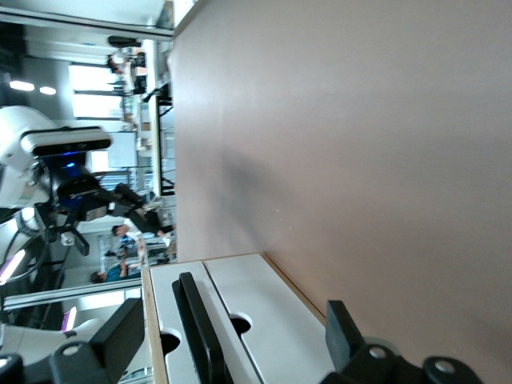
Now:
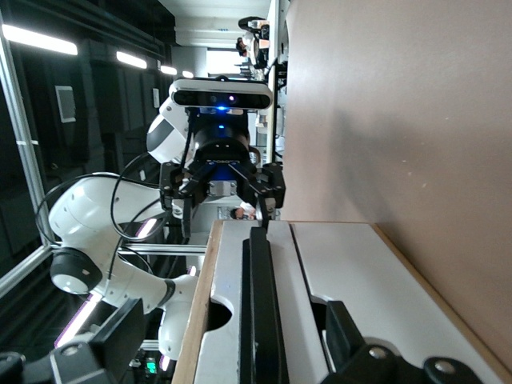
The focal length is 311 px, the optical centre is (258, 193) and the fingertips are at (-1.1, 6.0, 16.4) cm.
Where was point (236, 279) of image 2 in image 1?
[175, 313]
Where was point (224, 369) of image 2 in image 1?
[186, 372]
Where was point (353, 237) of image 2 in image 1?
[249, 265]
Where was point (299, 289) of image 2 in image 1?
[221, 312]
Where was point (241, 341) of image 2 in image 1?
[192, 353]
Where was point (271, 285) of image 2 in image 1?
[207, 313]
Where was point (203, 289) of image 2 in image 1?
[153, 326]
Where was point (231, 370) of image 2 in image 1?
[191, 371]
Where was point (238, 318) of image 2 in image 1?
[186, 340]
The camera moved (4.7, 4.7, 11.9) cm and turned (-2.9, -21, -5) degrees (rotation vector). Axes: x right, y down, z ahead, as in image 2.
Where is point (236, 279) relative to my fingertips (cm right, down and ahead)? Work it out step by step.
Same point in image 1: (175, 313)
Lens distortion: small
Corrected for the turn = (175, 313) rotated by (2.9, 21, 5) degrees = (282, 289)
Shift in x = 282 - 236 = 46 px
Pixels from centre = 282 - 258 = 24 px
Depth = (focal length * move right - pixels from centre * move ahead) / shift = (311 * 4.7 - 24 * 11.9) / 46 = (1461.7 - 285.6) / 46 = 1176.1 / 46 = 25.6 cm
Right of the camera = (x - centre x) * depth / focal length = (236 - 258) * 25.6 / 311 = -1.8 cm
Down from the camera = (y - centre y) * depth / focal length = (279 - 193) * 25.6 / 311 = 7.1 cm
From the fingertips = (right, down, depth) - fingertips = (-1.8, 7.1, 25.6) - (-1.1, 6.0, 16.4) = (-0.7, 1.1, 9.2) cm
If I closed now, would that point be between the fingertips? no
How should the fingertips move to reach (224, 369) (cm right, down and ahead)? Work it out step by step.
Same point in image 1: (186, 372)
Lens distortion: small
Corrected for the turn = (186, 372) rotated by (2.9, 21, 5) degrees = (288, 346)
Shift in x = 288 - 224 = 64 px
Pixels from centre = 288 - 258 = 30 px
Depth = (focal length * move right - pixels from centre * move ahead) / shift = (311 * 4.7 - 30 * 11.9) / 64 = (1461.7 - 357) / 64 = 1104.7 / 64 = 17.3 cm
Right of the camera = (x - centre x) * depth / focal length = (224 - 258) * 17.3 / 311 = -1.9 cm
Down from the camera = (y - centre y) * depth / focal length = (369 - 193) * 17.3 / 311 = 9.8 cm
From the fingertips = (right, down, depth) - fingertips = (-1.9, 9.8, 17.3) - (-1.1, 6.0, 16.4) = (-0.8, 3.8, 0.9) cm
If I closed now, would that point be between the fingertips? no
